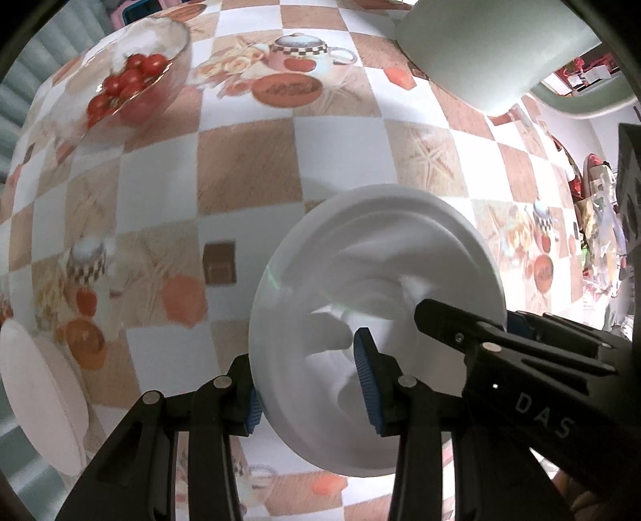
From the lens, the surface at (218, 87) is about 14.9 centimetres away.
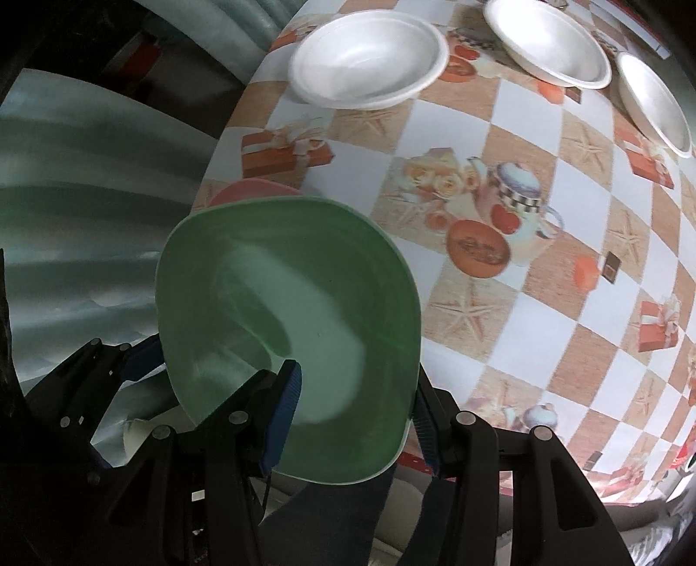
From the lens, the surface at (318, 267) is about 13.4 centimetres away.
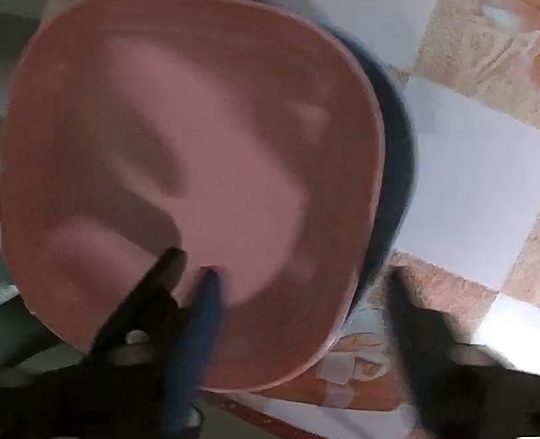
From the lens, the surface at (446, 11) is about 12.9 centimetres away.
